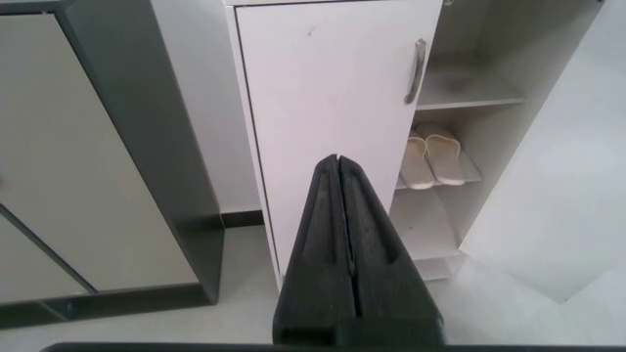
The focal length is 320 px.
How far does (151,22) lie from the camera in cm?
58.7

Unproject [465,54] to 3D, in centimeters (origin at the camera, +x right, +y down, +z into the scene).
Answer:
(34.6, -28.4, 71.4)

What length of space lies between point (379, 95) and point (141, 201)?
1.475 feet

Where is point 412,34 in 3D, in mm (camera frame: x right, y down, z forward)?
(129, -187, 407)

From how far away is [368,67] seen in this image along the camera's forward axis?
433 millimetres

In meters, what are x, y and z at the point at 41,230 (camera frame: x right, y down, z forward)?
(-0.509, 0.095, 0.594)

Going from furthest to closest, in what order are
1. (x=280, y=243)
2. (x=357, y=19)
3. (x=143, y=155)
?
(x=280, y=243)
(x=143, y=155)
(x=357, y=19)

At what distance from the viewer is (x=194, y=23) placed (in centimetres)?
62.8

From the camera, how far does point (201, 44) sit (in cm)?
65.6

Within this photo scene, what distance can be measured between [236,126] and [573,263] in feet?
2.703

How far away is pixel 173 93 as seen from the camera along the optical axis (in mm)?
683

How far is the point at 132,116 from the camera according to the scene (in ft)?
1.619

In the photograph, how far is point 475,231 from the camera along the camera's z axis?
2.509ft

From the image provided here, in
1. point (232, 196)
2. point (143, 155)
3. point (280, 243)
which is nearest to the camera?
point (143, 155)

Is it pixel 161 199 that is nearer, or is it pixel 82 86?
pixel 82 86

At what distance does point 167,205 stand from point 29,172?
0.211 metres

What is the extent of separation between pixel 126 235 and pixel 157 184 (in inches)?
5.91

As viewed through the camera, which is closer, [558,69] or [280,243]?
[558,69]

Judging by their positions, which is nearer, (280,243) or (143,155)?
(143,155)

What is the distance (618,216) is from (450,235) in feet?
1.181

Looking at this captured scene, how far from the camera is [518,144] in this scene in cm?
59.7

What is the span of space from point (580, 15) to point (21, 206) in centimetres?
95.2

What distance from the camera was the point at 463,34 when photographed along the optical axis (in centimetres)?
70.5
